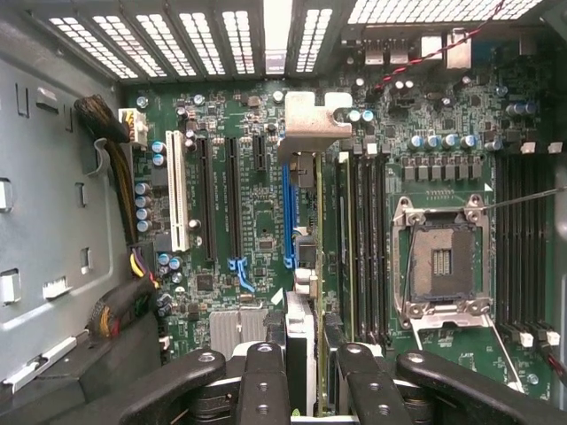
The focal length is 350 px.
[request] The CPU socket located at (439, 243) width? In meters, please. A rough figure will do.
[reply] Approx. 0.08m.
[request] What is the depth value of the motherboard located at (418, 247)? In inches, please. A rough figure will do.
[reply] Approx. 10in.
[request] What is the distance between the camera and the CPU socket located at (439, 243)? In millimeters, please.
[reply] Approx. 267mm.
